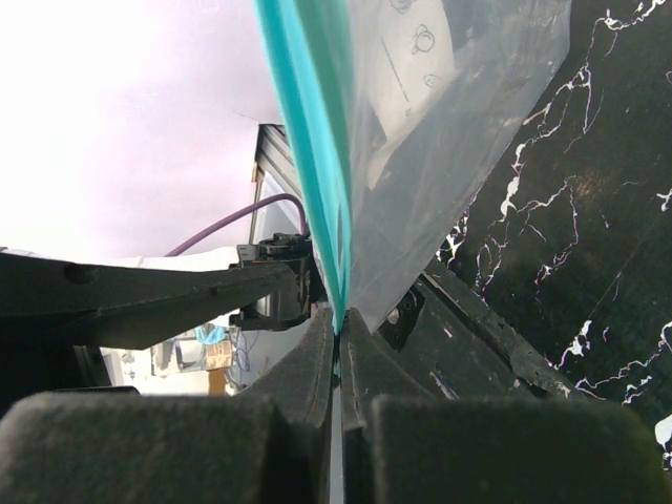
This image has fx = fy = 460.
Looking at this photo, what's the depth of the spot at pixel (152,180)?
I'd estimate 26.4 in.
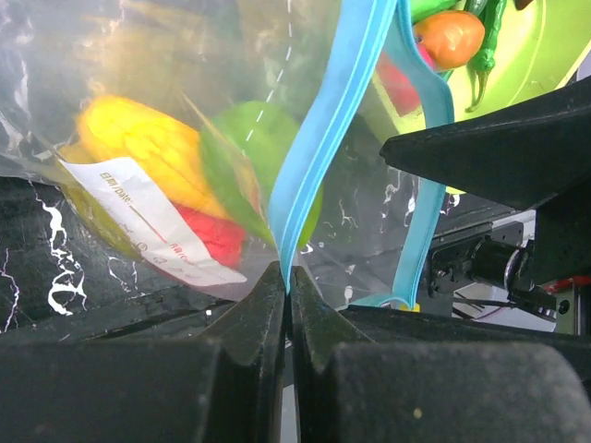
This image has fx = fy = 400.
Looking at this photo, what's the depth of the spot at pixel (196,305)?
I'd estimate 14.8 in.
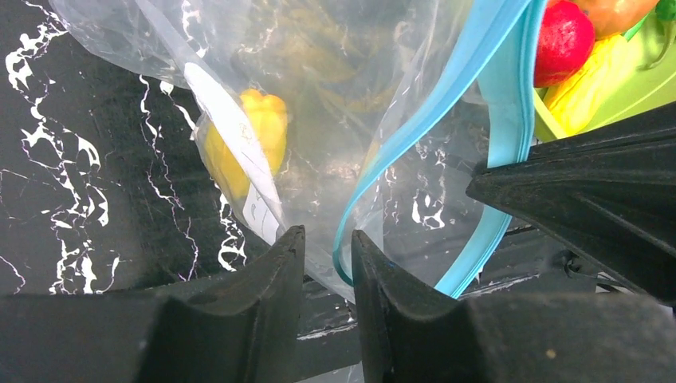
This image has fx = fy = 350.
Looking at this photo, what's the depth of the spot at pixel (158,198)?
I'd estimate 12.3 in.
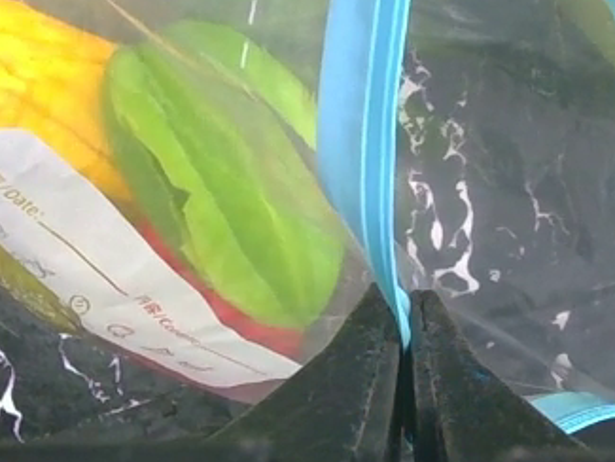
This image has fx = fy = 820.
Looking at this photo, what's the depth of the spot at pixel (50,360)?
I'd estimate 13.9 in.
